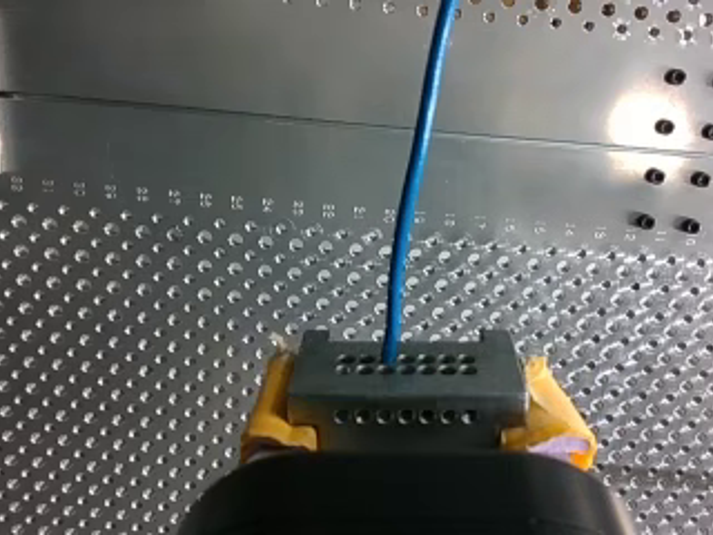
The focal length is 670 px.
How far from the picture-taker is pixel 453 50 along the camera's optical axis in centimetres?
40.9

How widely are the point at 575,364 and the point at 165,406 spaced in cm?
29.3

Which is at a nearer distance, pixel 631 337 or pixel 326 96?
pixel 326 96

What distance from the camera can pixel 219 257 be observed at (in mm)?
455

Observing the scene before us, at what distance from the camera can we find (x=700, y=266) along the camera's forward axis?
0.44 meters

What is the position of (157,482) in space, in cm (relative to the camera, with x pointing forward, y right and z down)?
(50.5, -14.8, 16.0)

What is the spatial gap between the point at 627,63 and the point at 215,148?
0.26 meters

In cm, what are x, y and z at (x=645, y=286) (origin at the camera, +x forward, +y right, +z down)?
(44.5, 19.5, 1.3)

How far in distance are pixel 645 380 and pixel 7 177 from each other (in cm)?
44.8

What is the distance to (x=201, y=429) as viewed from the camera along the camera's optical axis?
1.614ft

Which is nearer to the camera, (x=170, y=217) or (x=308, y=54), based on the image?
(x=308, y=54)

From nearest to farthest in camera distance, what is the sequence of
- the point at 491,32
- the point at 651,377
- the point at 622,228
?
1. the point at 491,32
2. the point at 622,228
3. the point at 651,377

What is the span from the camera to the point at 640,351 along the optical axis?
45.8 centimetres

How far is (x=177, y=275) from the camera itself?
0.46m

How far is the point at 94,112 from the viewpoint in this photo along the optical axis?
1.415 ft

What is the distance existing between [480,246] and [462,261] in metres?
0.02

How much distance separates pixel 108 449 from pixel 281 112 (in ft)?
0.90

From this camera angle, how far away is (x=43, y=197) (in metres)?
0.45

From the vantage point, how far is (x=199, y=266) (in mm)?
457

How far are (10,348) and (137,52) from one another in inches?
8.78

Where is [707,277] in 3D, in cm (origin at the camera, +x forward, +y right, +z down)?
(44.1, 23.6, 0.7)

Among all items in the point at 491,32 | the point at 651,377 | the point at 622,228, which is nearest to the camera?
the point at 491,32
